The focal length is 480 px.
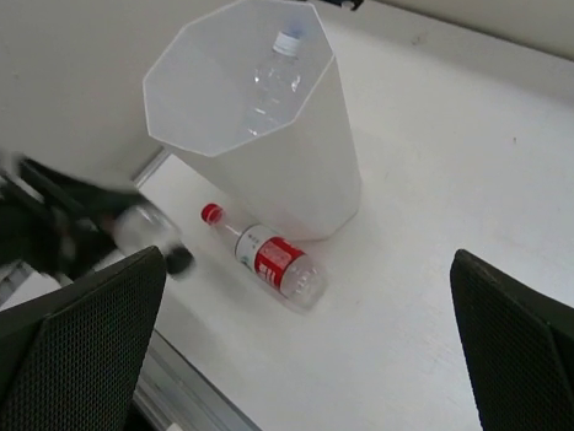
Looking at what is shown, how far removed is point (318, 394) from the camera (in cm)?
61.6

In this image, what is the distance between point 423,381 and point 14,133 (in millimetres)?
684

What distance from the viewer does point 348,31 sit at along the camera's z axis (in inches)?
34.92

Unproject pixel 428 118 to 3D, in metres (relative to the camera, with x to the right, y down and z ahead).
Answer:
(0.224, -0.154, 0.744)

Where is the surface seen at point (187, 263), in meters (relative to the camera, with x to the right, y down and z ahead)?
(-0.097, 0.047, 0.483)

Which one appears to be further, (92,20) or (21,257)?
(92,20)

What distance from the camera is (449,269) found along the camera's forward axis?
627 mm

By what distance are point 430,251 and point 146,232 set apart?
0.372 meters

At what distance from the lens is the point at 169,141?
0.494 m

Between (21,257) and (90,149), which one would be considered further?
(90,149)

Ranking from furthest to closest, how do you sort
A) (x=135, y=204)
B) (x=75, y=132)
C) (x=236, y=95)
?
(x=75, y=132) → (x=236, y=95) → (x=135, y=204)

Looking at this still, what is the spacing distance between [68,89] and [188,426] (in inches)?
21.15

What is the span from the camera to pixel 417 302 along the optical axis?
62.3 centimetres

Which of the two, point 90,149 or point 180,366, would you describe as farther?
point 90,149

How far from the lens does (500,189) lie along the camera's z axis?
0.650 metres

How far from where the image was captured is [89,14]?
73.2 cm

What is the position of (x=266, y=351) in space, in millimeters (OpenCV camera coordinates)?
(-27, 186, 667)

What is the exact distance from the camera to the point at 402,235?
2.207 ft

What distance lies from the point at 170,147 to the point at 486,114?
1.575ft

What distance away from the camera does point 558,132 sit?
2.156 ft

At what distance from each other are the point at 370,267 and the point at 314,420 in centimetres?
21.2

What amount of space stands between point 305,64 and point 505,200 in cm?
33.1

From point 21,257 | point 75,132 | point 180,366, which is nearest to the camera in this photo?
point 21,257
